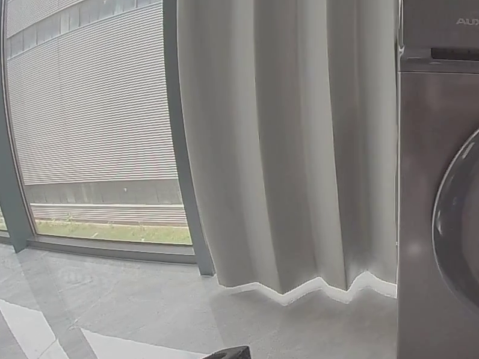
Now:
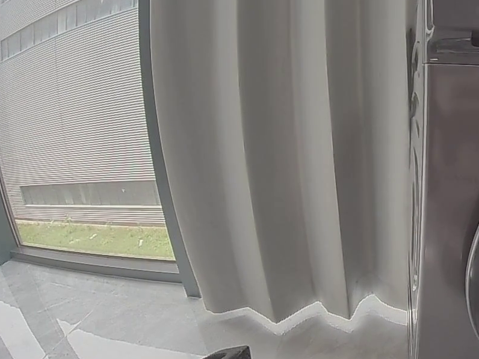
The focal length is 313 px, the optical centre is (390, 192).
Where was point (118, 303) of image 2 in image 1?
[137, 282]
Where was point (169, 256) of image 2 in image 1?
[184, 239]
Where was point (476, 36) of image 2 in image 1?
[435, 51]
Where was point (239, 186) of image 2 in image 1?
[253, 171]
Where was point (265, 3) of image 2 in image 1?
[276, 18]
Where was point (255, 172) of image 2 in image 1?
[267, 159]
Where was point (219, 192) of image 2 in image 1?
[235, 178]
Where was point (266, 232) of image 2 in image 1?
[275, 212]
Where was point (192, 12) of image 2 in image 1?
[213, 24]
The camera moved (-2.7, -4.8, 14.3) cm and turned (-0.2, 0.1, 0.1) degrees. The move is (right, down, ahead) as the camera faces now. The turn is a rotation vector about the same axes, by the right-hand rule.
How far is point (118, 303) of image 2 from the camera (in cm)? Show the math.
In image 1: (137, 282)
Lens distortion: too large to triangulate
Estimated depth ≈ 92.1 cm
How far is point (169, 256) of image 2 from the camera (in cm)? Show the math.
In image 1: (184, 239)
Lens distortion: too large to triangulate
Estimated depth ≈ 117.8 cm
